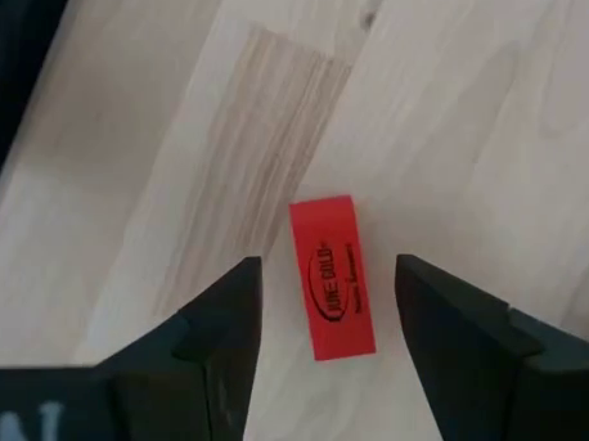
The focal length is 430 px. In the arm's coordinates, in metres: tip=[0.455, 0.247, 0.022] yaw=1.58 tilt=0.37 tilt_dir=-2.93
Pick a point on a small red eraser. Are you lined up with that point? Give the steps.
Small red eraser: at (332, 295)
Spot straight below the gripper: (331, 272)
Error right in the image ≈ 0.001 m
Error up in the image ≈ -0.007 m
Image right, in the arm's axes = (cos(yaw), sin(yaw)) = (cos(1.58), sin(1.58)) = (-0.009, 1.000)
Image up, in the arm's axes = (-sin(yaw), cos(yaw)) = (-1.000, -0.009)
Move = error right × image right + error up × image up = 0.001 × (-0.009, 1.000) + (-0.007) × (-1.000, -0.009) = (0.007, 0.001) m
New position = tip + move = (0.455, 0.247) + (0.007, 0.001) = (0.462, 0.248) m
Distance to move = √(0.007² + 0.001²) = 0.007 m
Lined up (within 0.02 m)? 0.007 < 0.02, so yes
